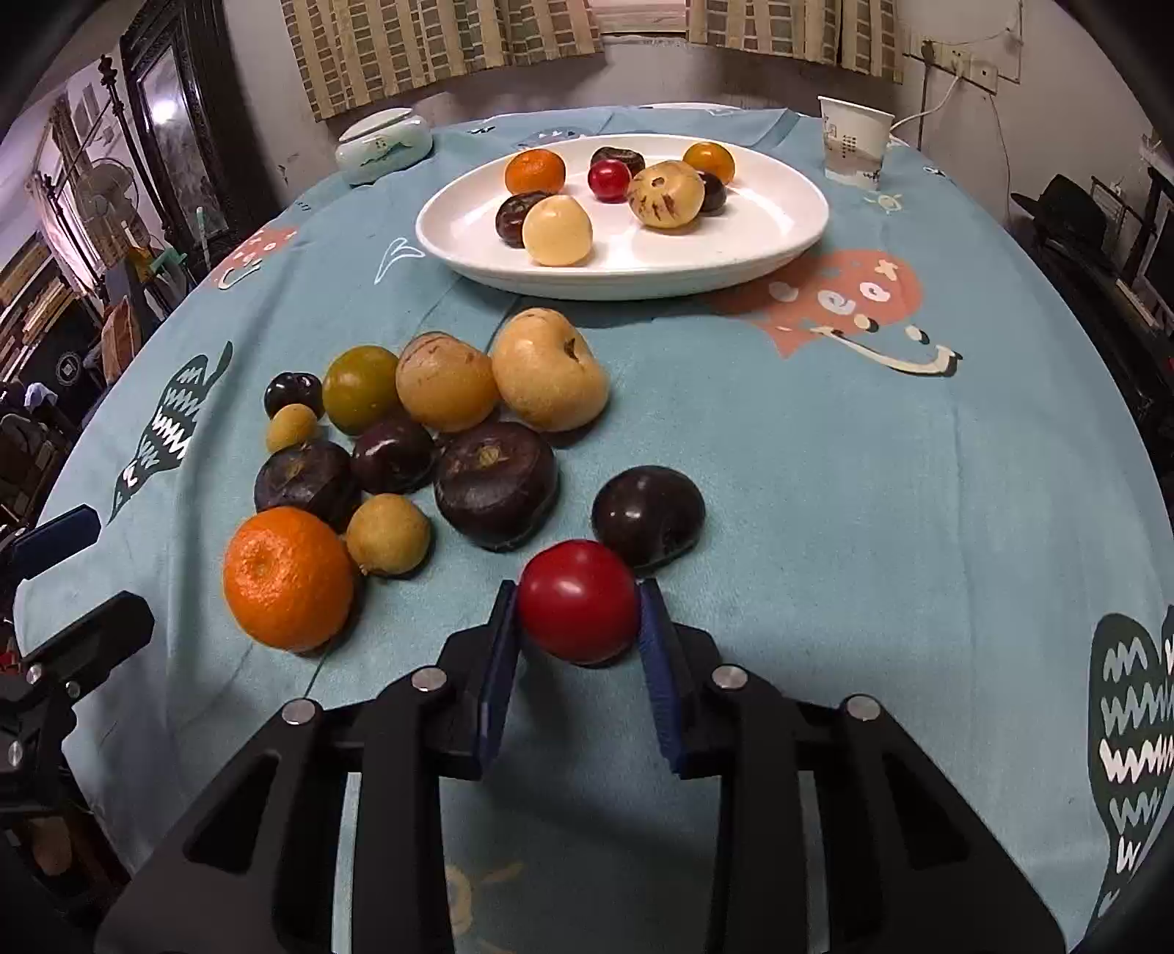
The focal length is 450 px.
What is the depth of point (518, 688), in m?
0.116
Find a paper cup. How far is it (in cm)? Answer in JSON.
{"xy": [853, 147], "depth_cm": 25.2}
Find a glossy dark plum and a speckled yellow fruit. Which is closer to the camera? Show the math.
Glossy dark plum: pixel (650, 511), depth ≈ 11.8 cm
Speckled yellow fruit: pixel (295, 422), depth ≈ 16.8 cm
Comparison: 11.8 < 16.8
Closer to the camera: glossy dark plum
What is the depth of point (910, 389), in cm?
14.6
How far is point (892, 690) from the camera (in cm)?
9.5
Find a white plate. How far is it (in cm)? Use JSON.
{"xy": [772, 216], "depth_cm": 23.3}
